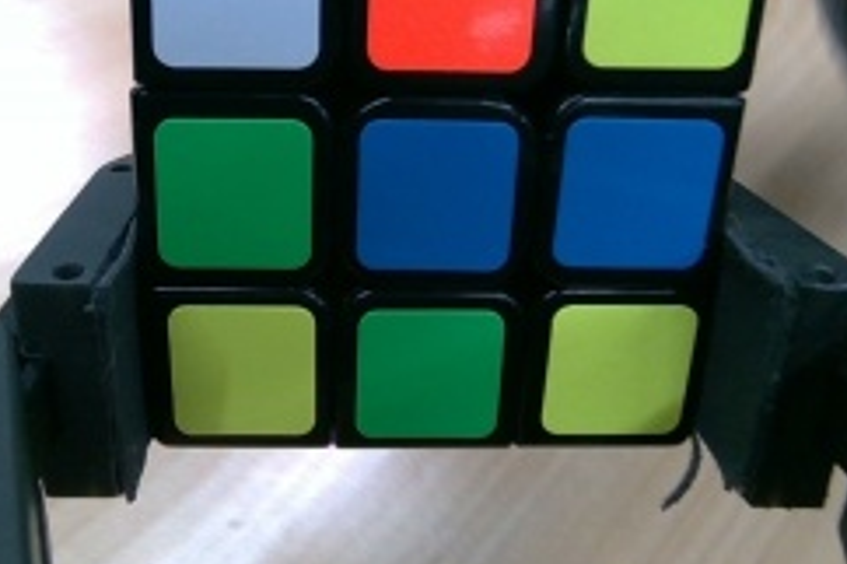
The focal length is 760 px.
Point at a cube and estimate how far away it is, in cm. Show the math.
Pixel: (432, 152)
Edge pixels: (136, 152), (731, 163)
Size in pixels = sqrt((731 - 136)^2 + (163 - 152)^2) = 595 px
Physical size ≈ 6.4 cm
Depth = focal length * physical size / size in pixels = 760 * 6.4 / 595 = 8.2 cm
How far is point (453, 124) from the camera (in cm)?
8.0
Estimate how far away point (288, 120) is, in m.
0.080
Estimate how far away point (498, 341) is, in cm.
8.6
